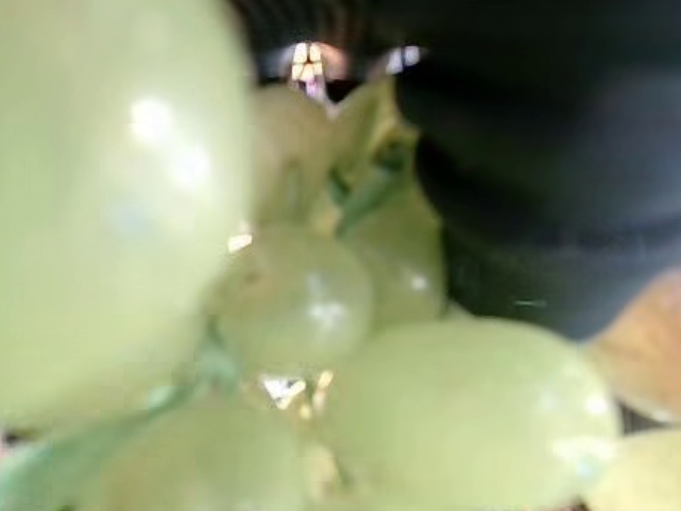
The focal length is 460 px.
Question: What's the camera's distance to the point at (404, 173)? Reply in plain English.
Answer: Looking through the camera, the point at (404, 173) is about 7.6 centimetres away.

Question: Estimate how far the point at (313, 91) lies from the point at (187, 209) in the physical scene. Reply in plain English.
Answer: From the point at (187, 209) to the point at (313, 91) it is 3.3 centimetres.

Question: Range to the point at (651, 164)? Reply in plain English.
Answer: In this image, the depth of the point at (651, 164) is roughly 5.2 centimetres.

